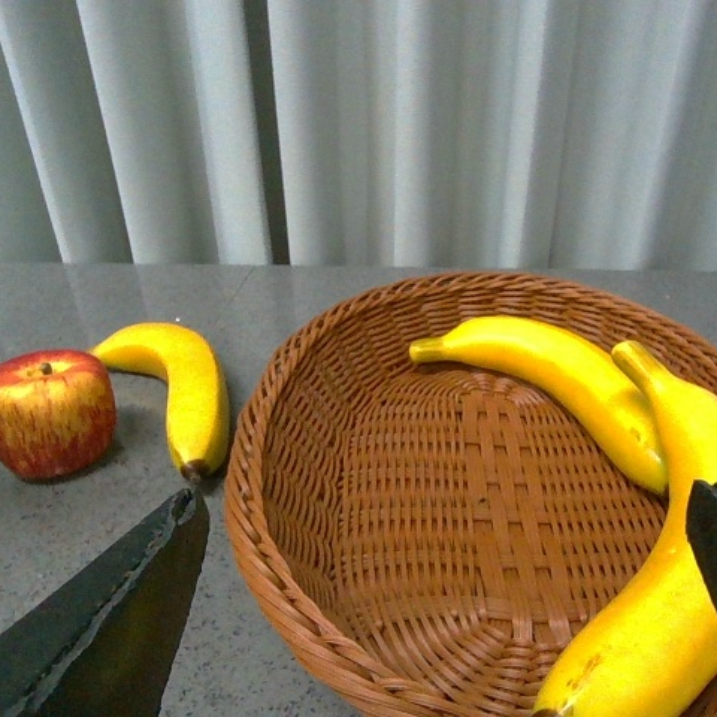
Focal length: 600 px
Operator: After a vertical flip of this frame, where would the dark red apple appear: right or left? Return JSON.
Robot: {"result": "left"}
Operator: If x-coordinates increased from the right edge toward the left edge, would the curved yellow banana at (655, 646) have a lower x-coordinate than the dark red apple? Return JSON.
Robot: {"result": "yes"}
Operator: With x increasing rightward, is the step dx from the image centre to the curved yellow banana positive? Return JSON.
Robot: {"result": "yes"}
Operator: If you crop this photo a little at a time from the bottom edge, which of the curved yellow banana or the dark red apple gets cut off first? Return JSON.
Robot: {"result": "the curved yellow banana"}
